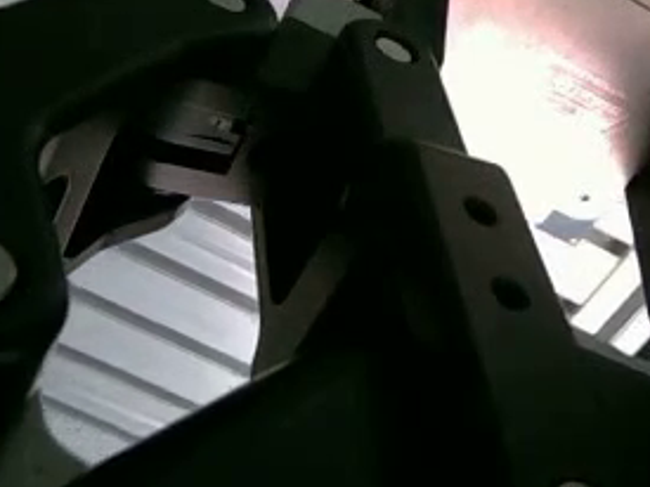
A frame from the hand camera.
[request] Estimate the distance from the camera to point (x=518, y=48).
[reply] 0.14 m
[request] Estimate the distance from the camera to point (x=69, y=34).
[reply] 0.09 m
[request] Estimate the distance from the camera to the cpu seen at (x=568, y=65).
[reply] 0.14 m
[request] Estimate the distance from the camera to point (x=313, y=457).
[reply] 0.07 m
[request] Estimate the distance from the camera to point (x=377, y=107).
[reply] 0.10 m
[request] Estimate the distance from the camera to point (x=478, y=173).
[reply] 0.09 m
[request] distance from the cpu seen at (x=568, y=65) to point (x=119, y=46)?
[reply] 0.07 m
